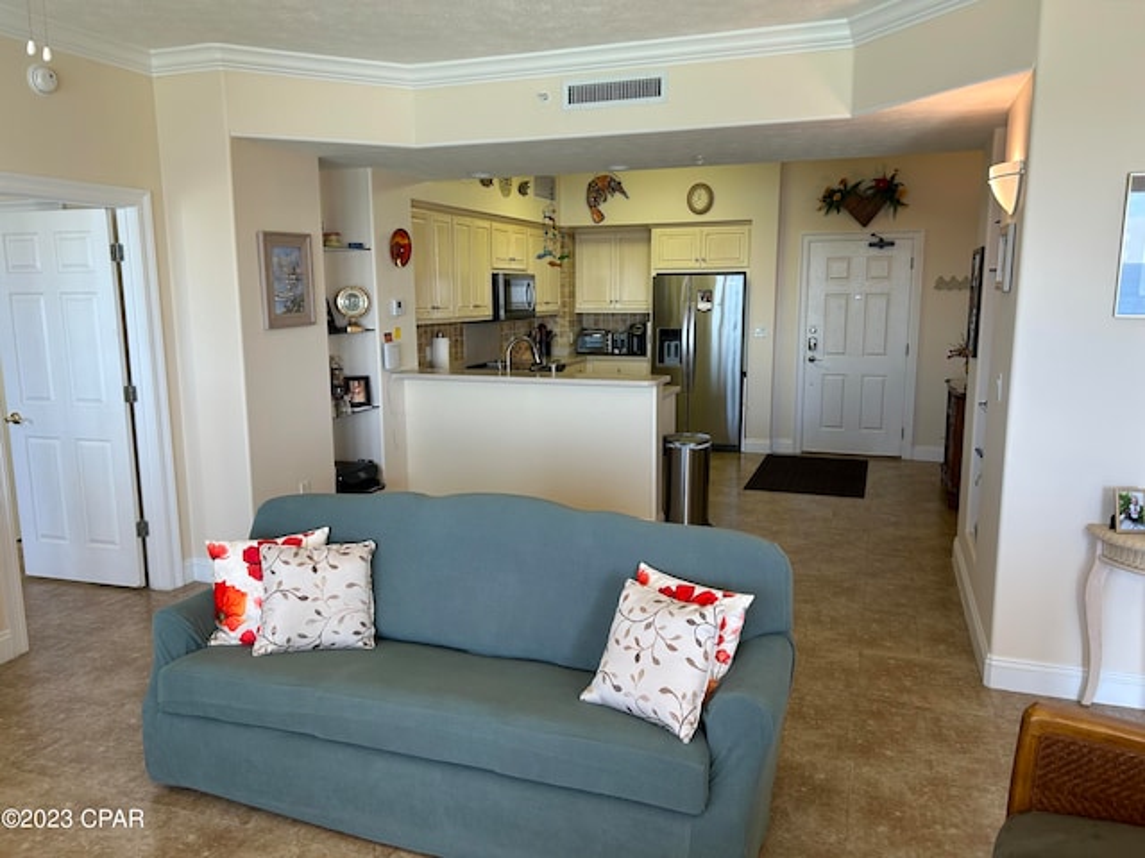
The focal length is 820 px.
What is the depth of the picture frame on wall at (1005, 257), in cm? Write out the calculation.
Edges: (1009, 222), (1004, 292)
Physical size ≈ 29.7 cm
Apparent size = √((1009 - 1004)² + (292 - 222)²) = 70 px
Depth = focal length · physical size / apparent size = 820 · 29.7 / 70 = 347.9 cm
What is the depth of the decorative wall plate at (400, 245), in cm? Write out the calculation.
Edges: (400, 228), (400, 267)
Physical size ≈ 26.7 cm
Apparent size = 267 - 228 = 39 px
Depth = focal length · physical size / apparent size = 820 · 26.7 / 39 = 561.4 cm
